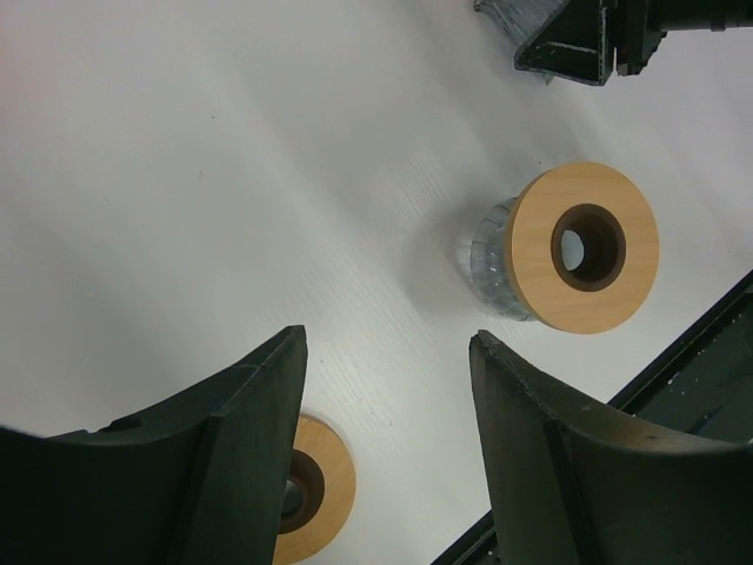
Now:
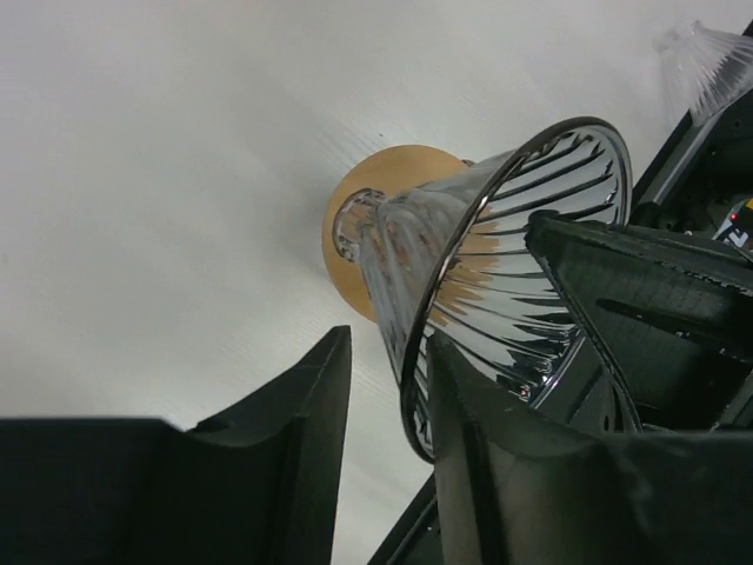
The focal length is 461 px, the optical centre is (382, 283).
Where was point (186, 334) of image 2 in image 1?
[329, 292]
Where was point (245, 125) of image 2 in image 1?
[430, 123]
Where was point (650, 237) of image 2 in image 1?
moved
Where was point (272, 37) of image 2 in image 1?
[471, 57]
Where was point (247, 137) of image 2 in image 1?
[429, 134]
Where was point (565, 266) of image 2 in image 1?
moved
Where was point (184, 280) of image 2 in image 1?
[342, 242]
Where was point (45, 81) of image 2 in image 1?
[283, 44]
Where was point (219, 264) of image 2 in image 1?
[375, 236]
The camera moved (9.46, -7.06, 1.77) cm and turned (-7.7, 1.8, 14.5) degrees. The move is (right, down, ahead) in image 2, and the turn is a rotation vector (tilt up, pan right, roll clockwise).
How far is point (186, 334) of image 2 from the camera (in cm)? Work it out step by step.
In image 1: (329, 292)
Lens distortion: small
Corrected for the turn = (329, 292) rotated by (7.7, -1.8, -14.5) degrees = (310, 245)
Disparity in x = 310 - 186 = 124 px
Pixels from centre = 310 - 382 = -72 px
Depth = (focal length * move right - pixels from centre * move ahead) / disparity = (461 * 9.46 - (-72) * 1.77) / 124 = (4361.06 - (-127.44)) / 124 = 4488.5 / 124 = 36.2 cm
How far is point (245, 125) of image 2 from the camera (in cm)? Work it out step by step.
In image 1: (430, 123)
Lens distortion: small
Corrected for the turn = (430, 123) rotated by (7.7, -1.8, -14.5) degrees = (366, 45)
Disparity in x = 366 - 245 = 121 px
Pixels from centre = 366 - 382 = -16 px
Depth = (focal length * move right - pixels from centre * move ahead) / disparity = (461 * 9.46 - (-16) * 1.77) / 121 = (4361.06 - (-28.32)) / 121 = 4389.38 / 121 = 36.3 cm
